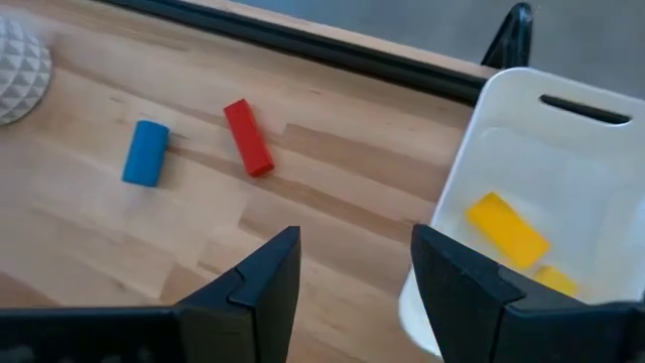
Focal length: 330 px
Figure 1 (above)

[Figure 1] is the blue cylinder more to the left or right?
Left
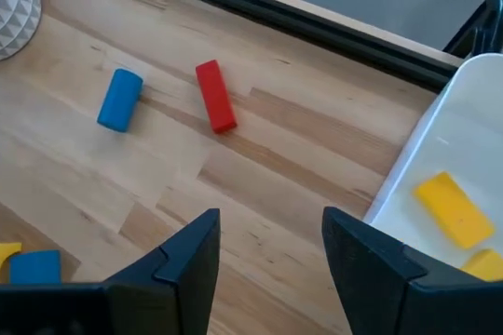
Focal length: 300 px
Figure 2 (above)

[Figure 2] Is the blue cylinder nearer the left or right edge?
Left
